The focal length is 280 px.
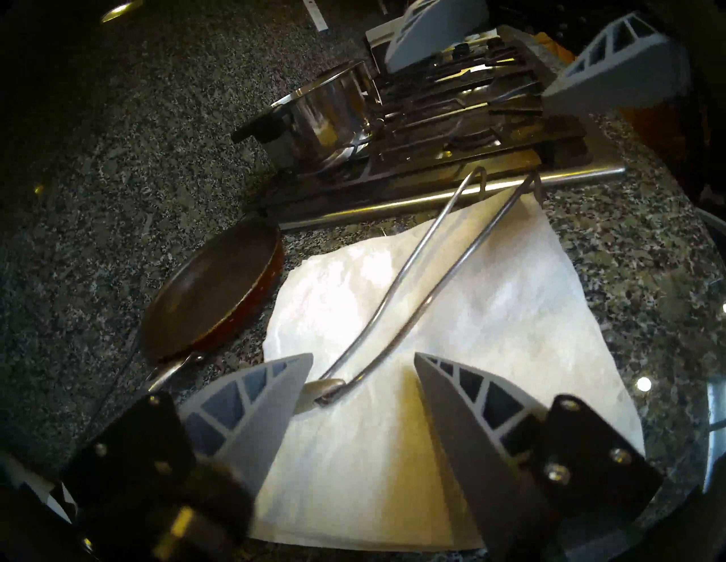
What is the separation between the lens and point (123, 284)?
13.44 inches

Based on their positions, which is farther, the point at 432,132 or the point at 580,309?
the point at 432,132

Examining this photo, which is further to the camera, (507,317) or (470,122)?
(470,122)

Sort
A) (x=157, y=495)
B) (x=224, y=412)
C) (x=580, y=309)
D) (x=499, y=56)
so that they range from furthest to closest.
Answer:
(x=499, y=56) > (x=580, y=309) > (x=224, y=412) > (x=157, y=495)

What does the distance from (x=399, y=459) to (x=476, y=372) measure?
46mm

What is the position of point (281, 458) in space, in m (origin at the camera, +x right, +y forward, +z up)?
(-0.037, 0.119, -0.081)

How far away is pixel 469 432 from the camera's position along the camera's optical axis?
2.79 inches

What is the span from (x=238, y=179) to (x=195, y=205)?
111 mm

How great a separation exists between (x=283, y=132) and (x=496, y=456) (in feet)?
1.185

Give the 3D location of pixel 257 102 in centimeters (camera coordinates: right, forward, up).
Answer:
(-22.7, 54.9, 39.0)

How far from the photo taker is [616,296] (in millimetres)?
144

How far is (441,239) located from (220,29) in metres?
0.662

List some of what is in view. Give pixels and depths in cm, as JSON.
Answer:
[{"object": "topmost napkin", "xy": [463, 314], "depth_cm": 12.9}]

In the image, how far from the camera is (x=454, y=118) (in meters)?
0.364

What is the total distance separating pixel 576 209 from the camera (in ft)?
0.659

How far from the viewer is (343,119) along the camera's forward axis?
13.64 inches

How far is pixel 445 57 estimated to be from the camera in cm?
73.7

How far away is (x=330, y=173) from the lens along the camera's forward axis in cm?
38.5
